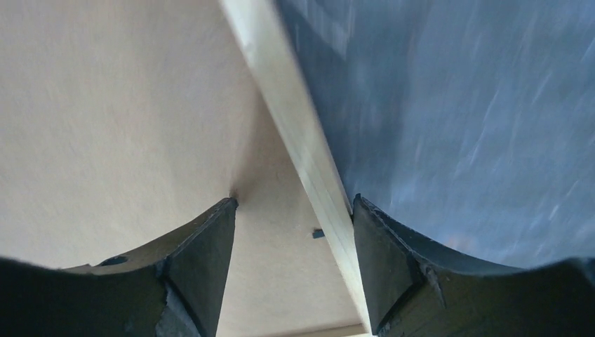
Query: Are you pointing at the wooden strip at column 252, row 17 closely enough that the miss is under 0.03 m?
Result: no
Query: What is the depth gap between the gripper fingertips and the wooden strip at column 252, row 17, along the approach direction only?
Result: 4.1 cm
